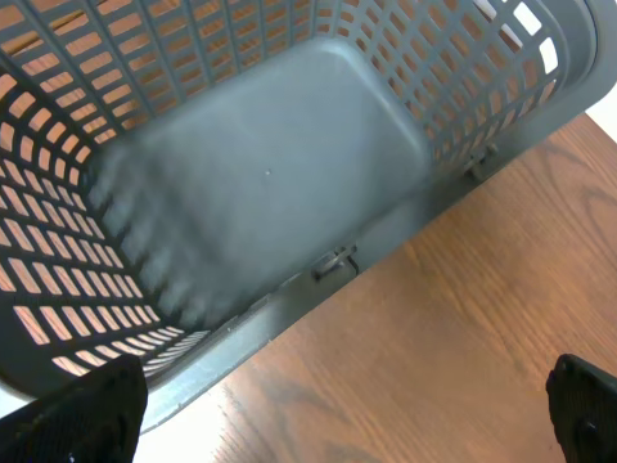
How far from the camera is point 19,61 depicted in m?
0.336

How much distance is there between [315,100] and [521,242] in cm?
32.3

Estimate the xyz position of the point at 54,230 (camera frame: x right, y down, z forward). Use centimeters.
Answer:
(-20.7, -0.1, 35.8)

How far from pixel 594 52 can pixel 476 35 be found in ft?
0.434

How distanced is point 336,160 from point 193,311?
0.242 m

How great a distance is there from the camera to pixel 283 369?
0.470m

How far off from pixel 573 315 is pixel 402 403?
249mm

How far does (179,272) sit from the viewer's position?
473mm

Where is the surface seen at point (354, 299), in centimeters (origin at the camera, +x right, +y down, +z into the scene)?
(5.5, 8.0, 49.3)

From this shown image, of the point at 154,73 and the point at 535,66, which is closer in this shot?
the point at 535,66

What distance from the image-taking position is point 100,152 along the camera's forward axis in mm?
484

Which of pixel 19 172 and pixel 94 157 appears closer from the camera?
pixel 19 172

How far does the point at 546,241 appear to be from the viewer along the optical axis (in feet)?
1.719

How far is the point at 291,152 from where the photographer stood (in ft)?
1.686

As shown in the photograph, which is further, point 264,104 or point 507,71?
point 264,104

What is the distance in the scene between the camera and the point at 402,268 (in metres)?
0.504

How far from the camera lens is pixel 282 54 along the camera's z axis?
0.535 meters
